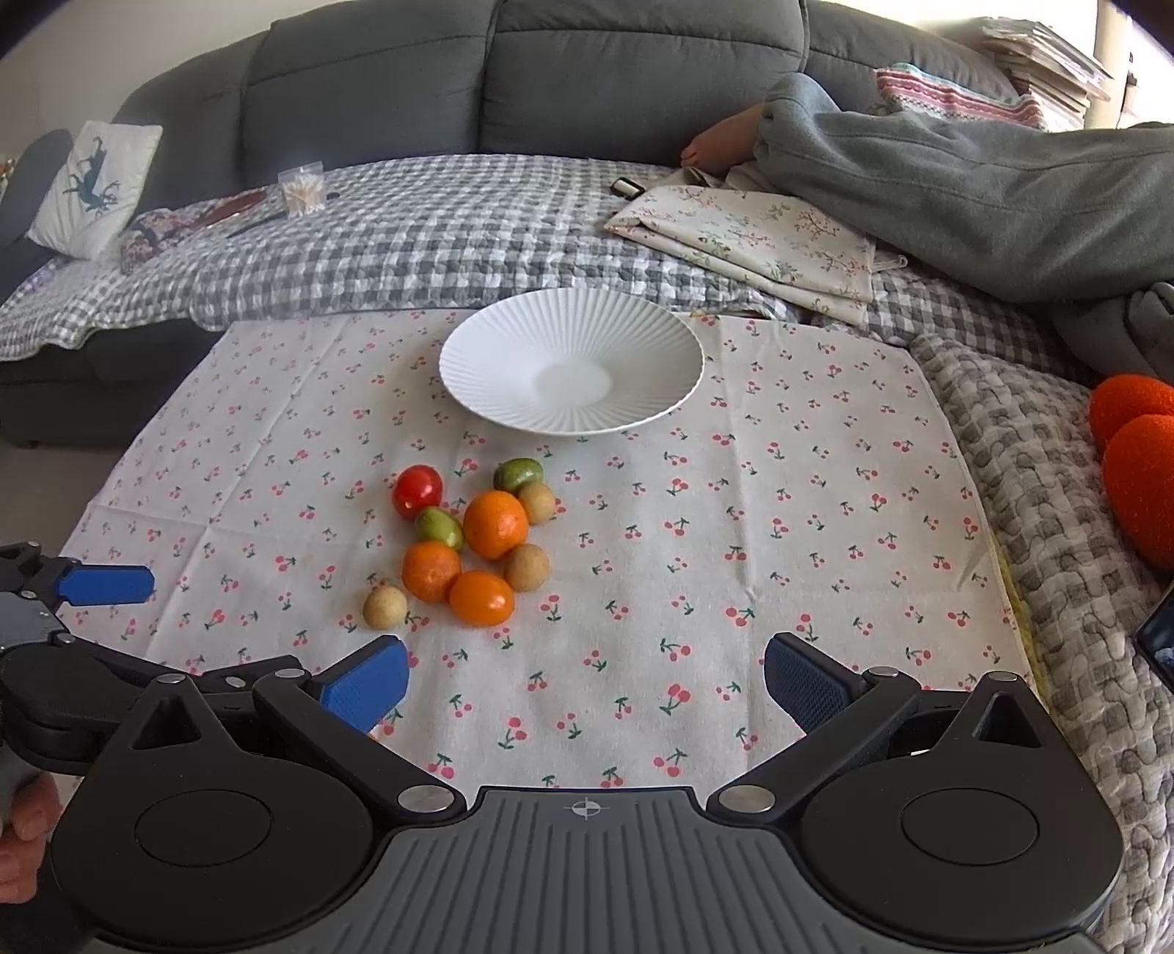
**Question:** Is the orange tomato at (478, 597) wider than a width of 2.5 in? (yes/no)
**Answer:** no

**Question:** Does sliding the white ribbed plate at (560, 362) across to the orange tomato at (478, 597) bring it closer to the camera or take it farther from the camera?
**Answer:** closer

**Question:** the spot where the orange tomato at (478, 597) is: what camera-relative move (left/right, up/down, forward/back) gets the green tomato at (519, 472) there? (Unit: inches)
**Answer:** left 1 in, down 3 in, back 3 in

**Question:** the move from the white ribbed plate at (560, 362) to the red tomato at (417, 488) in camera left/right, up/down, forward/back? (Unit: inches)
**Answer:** left 3 in, down 5 in, back 5 in

